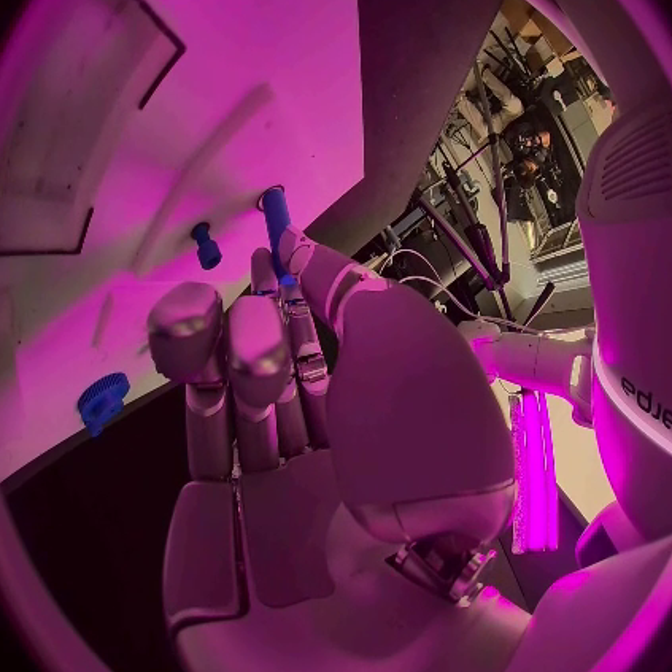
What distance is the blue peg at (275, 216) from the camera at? about 0.120 meters
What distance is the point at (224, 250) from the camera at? about 0.150 meters
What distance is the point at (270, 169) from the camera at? about 0.113 meters
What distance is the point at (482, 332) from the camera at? about 0.406 meters
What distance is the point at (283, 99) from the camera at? about 0.077 meters
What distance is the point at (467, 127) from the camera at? about 1.804 meters
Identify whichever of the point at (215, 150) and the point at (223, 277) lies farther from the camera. the point at (223, 277)
